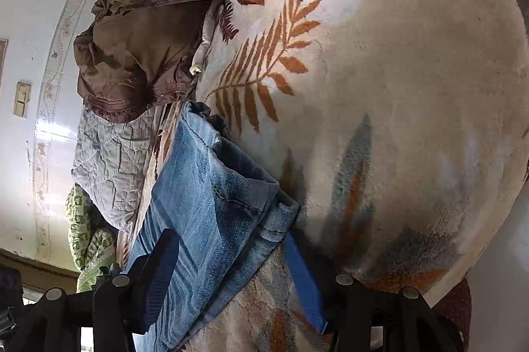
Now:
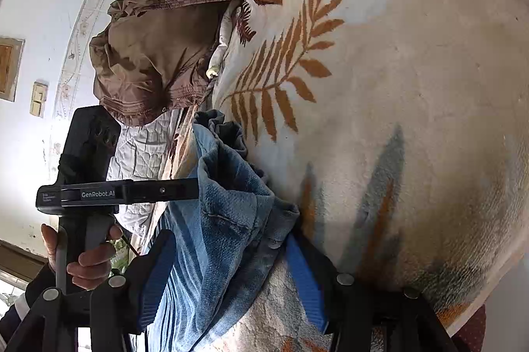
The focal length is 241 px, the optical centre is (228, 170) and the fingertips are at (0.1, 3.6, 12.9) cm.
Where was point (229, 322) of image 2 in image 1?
[222, 302]
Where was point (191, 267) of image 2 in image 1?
[182, 253]
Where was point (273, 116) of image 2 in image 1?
[256, 109]
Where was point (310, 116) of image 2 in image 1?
[290, 107]
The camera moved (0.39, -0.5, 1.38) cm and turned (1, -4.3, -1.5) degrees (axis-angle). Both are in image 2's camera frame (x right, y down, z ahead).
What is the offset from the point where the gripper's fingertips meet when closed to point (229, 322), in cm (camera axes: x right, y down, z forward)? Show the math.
Match in image 1: (222, 302)
Lens distortion: too large to triangulate
Depth ≈ 13.4 cm
Right of the camera ≈ 0.1 cm
Down from the camera ≈ 9.8 cm
Offset = (right, down, depth) - fingertips = (0.1, 9.8, 13.4) - (0.1, 3.6, 12.9) = (0.0, 6.2, 0.5) cm
If I closed now, would that point be between the fingertips? no
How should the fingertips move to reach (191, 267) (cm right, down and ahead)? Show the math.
Match in image 1: (182, 253)
Lens distortion: too large to triangulate
Depth ≈ 18.6 cm
Right of the camera ≈ -3.1 cm
Down from the camera ≈ 8.0 cm
Offset = (right, down, depth) - fingertips = (-3.1, 8.0, 18.6) - (0.1, 3.6, 12.9) = (-3.2, 4.4, 5.7) cm
If I closed now, would that point be between the fingertips? no
